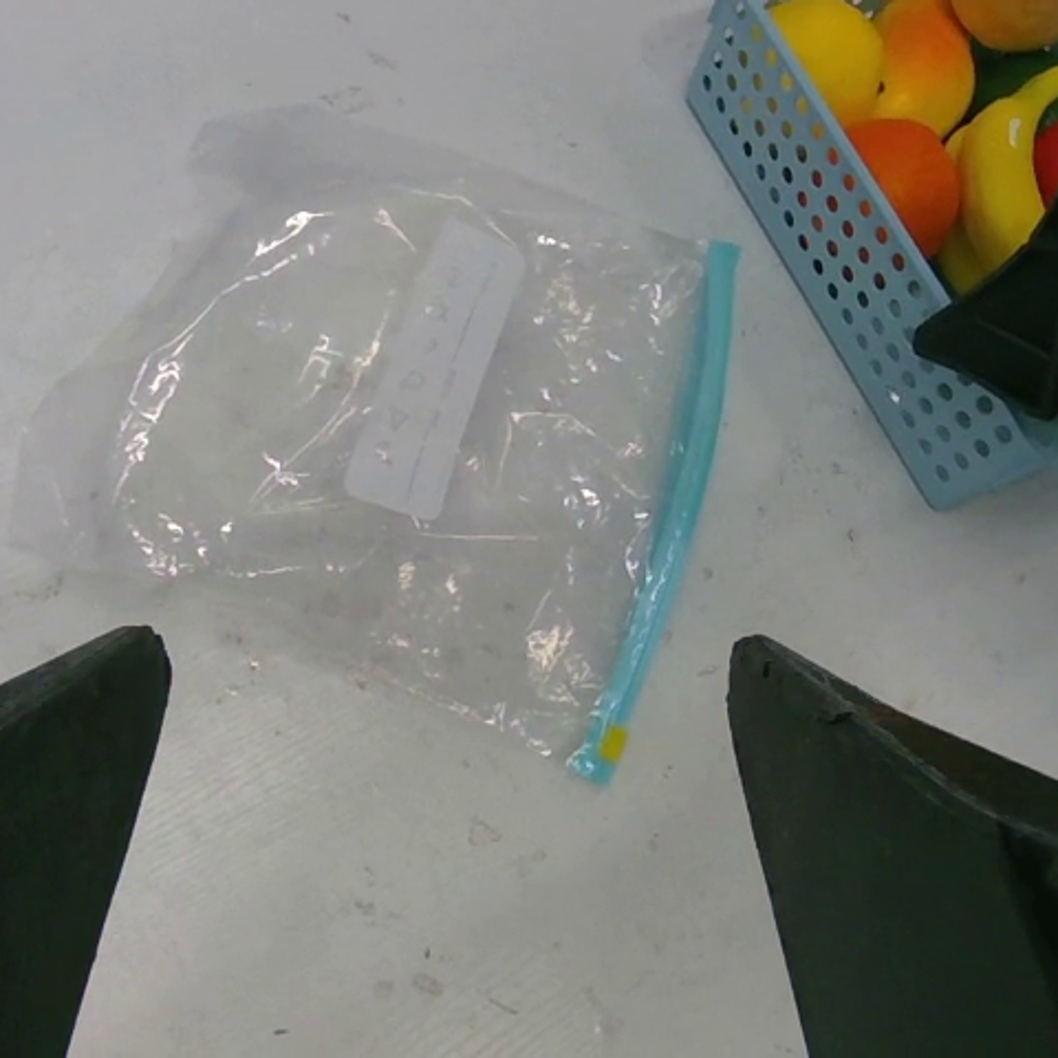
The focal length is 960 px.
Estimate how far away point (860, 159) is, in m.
0.423
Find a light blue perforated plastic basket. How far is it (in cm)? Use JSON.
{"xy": [973, 446], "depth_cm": 41.7}
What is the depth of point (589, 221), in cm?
48.9
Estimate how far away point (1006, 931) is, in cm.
7.0
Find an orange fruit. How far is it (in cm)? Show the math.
Pixel: (907, 159)
Edge pixels: (882, 120), (952, 230)
Span in pixels = sqrt((952 - 882)^2 + (230 - 120)^2) = 130 px
Real span: about 6.1 cm
Distance from the camera = focal length * real span / span in pixels = 960 * 6.1 / 130 = 45.0 cm
